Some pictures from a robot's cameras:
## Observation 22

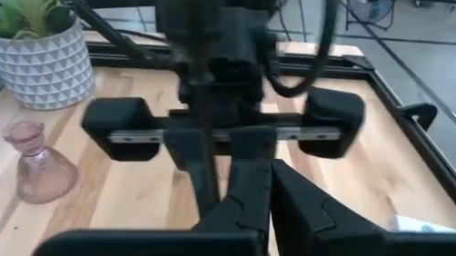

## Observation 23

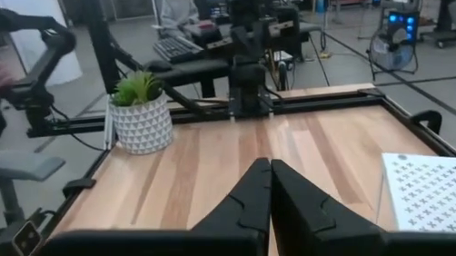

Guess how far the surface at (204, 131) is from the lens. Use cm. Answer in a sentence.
Its depth is about 79.6 centimetres.
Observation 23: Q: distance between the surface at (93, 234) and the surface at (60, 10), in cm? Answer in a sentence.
It comes to 446.4 centimetres.
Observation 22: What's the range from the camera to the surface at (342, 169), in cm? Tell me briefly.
About 44.7 centimetres.
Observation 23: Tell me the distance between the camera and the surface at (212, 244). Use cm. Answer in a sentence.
It's about 3.6 centimetres away.
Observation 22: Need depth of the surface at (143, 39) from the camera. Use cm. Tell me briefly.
70.3 centimetres.
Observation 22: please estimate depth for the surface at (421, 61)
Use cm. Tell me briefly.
Looks like 270.0 centimetres.
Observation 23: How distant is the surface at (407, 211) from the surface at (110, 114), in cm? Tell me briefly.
approx 70.1 centimetres
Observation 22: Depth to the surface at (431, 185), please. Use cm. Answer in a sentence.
That's 43.4 centimetres.
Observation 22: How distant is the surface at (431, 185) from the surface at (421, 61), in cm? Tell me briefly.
Approximately 283.1 centimetres.
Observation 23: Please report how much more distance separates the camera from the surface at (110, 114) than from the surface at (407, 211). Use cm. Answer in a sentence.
The surface at (110, 114) is farther by 49.9 centimetres.
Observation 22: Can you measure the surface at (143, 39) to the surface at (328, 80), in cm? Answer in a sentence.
I get 44.1 centimetres.
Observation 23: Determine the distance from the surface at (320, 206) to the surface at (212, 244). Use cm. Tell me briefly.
About 4.0 centimetres, straight-line.
